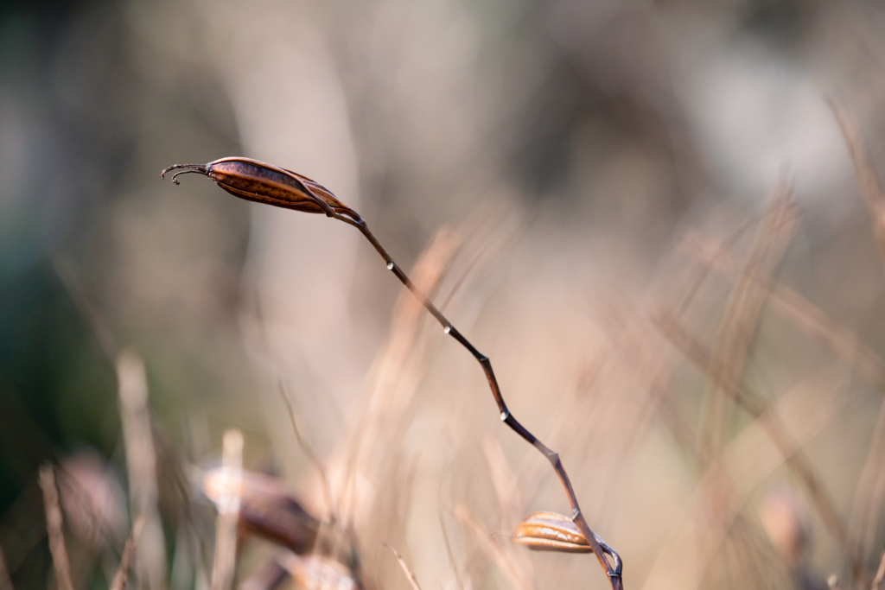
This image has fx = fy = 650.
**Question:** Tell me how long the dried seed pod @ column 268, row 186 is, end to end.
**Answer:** around 4.0 centimetres

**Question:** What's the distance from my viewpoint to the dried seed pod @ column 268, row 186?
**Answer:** around 13.3 centimetres

